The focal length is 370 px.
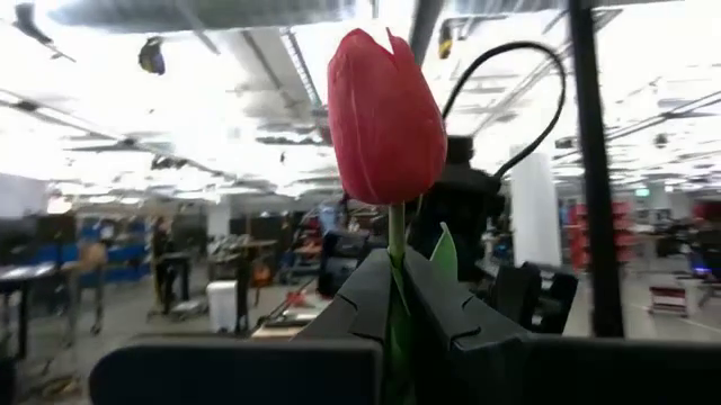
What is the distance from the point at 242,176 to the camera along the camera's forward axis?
5.42 metres

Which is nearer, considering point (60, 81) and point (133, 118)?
point (60, 81)

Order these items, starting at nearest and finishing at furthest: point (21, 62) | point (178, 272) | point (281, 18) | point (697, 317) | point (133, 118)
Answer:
point (281, 18), point (21, 62), point (697, 317), point (133, 118), point (178, 272)

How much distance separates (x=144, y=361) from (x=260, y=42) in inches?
154.11

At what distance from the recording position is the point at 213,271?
17.583 ft

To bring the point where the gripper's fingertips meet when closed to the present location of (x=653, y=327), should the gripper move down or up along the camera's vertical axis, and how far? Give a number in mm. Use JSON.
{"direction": "down", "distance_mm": 1221}

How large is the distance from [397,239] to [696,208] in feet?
20.32

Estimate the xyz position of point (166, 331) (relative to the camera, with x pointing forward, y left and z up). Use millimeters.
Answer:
(4656, 2526, -1612)

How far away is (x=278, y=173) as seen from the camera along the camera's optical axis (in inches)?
211.90

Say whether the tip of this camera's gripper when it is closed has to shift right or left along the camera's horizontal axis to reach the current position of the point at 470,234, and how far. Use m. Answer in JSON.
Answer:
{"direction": "right", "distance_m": 0.070}

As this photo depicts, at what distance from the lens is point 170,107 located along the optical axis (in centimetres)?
441.0

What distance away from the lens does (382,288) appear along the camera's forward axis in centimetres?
7.8

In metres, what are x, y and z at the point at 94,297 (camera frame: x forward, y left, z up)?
(4.666, 3.470, -1.184)

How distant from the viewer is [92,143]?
4.78 meters

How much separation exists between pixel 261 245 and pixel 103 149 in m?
2.48

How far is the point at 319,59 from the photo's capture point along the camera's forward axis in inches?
144.43

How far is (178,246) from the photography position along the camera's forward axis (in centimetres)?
538.2

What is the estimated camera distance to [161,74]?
3565 mm

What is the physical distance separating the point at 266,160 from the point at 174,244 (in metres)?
1.85

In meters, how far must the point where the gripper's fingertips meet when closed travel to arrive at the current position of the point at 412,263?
0.02

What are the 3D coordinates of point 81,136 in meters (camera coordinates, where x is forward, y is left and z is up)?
(4.672, 3.635, 0.897)

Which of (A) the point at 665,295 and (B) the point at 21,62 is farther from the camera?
(A) the point at 665,295

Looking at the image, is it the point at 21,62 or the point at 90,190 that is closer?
the point at 21,62

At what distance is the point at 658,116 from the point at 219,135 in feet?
18.54

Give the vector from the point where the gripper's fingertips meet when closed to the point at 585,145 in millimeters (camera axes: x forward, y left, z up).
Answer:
(484, -354, 118)

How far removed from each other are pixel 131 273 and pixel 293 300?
4.07 meters

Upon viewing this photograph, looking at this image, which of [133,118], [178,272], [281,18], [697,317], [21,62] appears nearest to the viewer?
[281,18]
